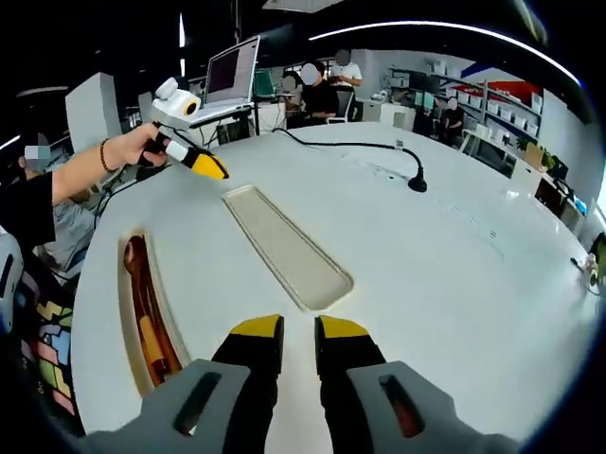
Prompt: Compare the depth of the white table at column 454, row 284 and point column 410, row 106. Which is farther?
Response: Point column 410, row 106.

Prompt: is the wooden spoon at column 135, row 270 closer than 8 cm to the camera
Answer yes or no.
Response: No.

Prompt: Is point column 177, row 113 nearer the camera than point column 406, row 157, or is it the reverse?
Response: Point column 177, row 113.

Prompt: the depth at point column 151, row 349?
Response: Approx. 10 cm.

